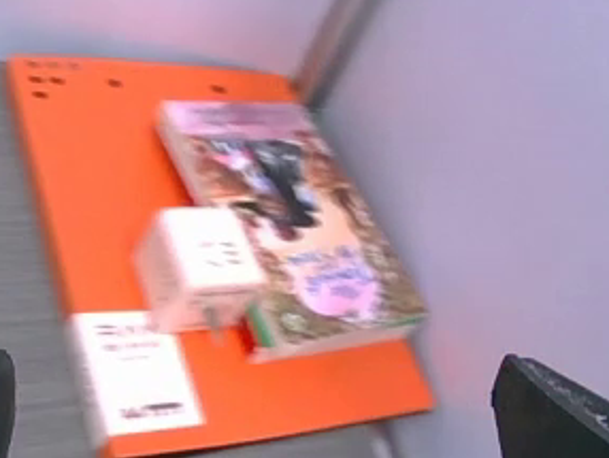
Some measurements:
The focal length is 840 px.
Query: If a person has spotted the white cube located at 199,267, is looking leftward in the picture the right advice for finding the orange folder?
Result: yes
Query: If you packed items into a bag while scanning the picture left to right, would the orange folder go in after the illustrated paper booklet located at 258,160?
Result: no
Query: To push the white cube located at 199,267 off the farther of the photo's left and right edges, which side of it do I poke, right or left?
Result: left
